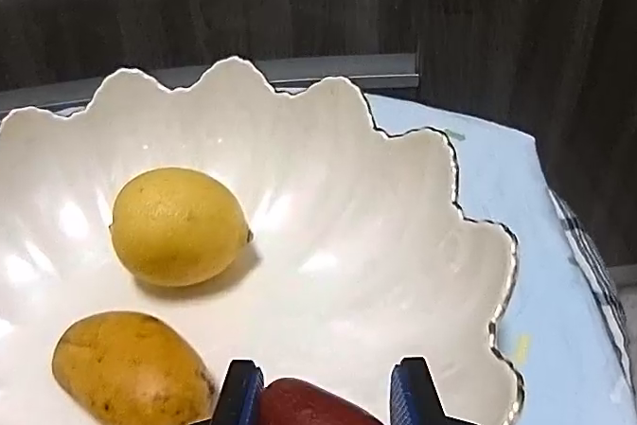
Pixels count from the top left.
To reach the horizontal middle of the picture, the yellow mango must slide right.
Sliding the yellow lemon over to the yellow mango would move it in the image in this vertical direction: down.
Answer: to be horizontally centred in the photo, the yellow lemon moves right.
